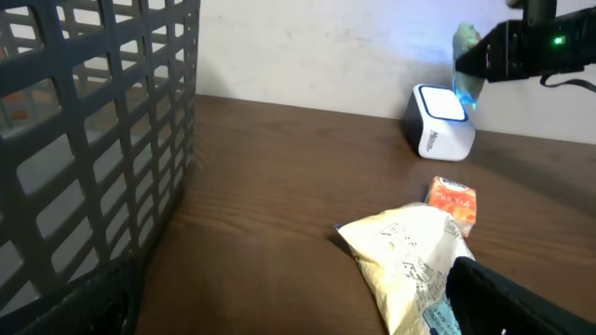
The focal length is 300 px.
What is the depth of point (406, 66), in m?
0.546
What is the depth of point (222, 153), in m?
0.419
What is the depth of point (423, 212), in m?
0.280
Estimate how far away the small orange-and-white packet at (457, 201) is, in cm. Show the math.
Physical size ≈ 6.1 cm
Edge pixels: (433, 180), (475, 218)
Size in pixels = sqrt((475 - 433)^2 + (218 - 180)^2) = 57 px
Depth = focal length * physical size / size in pixels = 300 * 6.1 / 57 = 32.1 cm
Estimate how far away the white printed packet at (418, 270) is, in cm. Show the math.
Physical size ≈ 9.2 cm
Edge pixels: (373, 293), (467, 246)
Size in pixels = sqrt((467 - 373)^2 + (293 - 246)^2) = 105 px
Depth = focal length * physical size / size in pixels = 300 * 9.2 / 105 = 26.3 cm
